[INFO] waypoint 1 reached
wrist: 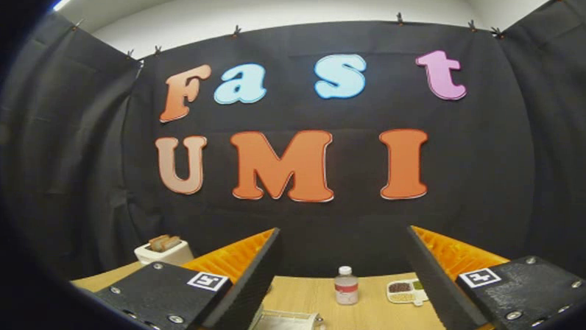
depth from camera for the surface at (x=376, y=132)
77.9 centimeters
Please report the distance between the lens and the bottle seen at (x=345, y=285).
59.4 centimeters
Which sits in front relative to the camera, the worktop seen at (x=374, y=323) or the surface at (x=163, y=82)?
The worktop seen at (x=374, y=323)
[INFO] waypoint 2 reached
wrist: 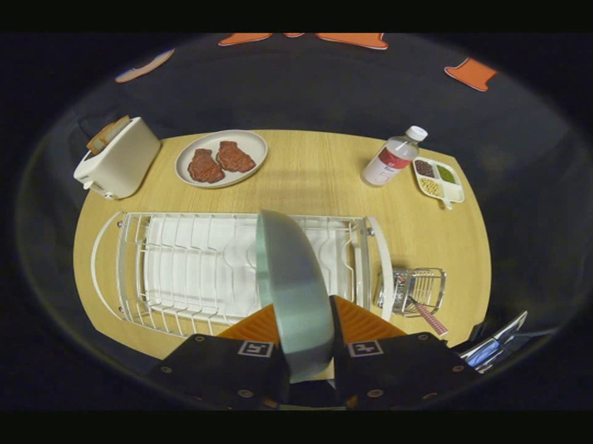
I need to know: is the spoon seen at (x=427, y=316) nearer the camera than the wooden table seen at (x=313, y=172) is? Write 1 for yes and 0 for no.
1
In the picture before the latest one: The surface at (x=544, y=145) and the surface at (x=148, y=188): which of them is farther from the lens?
The surface at (x=148, y=188)
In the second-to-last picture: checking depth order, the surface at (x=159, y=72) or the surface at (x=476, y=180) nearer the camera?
The surface at (x=476, y=180)
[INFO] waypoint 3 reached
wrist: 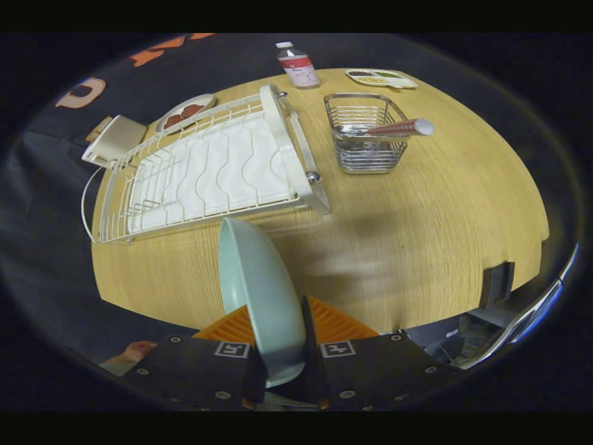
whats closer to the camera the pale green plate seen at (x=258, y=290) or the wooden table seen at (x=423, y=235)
The pale green plate
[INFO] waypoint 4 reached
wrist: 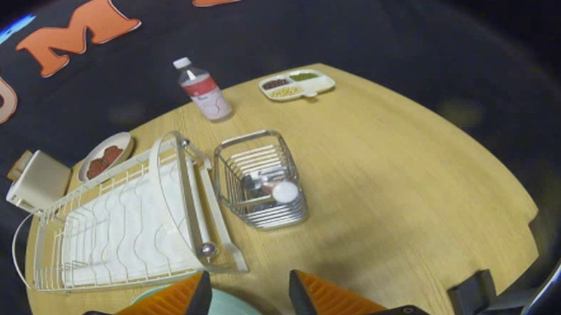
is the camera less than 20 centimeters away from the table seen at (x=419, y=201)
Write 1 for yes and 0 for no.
0
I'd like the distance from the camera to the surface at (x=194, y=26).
50.1 centimeters
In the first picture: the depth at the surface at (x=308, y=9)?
119.2 centimeters
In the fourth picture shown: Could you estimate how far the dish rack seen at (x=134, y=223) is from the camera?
32.5 centimeters
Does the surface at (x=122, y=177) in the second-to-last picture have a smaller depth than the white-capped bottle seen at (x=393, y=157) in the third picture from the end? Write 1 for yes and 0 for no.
0
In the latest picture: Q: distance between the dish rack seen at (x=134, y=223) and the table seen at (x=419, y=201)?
44.2 centimeters
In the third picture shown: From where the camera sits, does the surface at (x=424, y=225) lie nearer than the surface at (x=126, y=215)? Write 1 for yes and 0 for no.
1
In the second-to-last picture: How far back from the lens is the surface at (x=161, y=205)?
32.1 centimeters
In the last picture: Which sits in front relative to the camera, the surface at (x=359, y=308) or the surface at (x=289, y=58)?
The surface at (x=359, y=308)
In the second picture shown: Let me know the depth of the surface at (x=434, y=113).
36.9 centimeters
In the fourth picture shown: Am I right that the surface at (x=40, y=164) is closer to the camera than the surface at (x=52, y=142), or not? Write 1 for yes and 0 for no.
1
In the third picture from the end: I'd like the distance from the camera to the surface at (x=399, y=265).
35.5 centimeters
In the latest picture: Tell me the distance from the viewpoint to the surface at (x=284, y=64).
64.7 centimeters
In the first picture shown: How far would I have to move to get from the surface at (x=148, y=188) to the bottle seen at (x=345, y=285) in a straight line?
93.9 centimeters
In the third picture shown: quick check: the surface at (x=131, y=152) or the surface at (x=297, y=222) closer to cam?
The surface at (x=297, y=222)
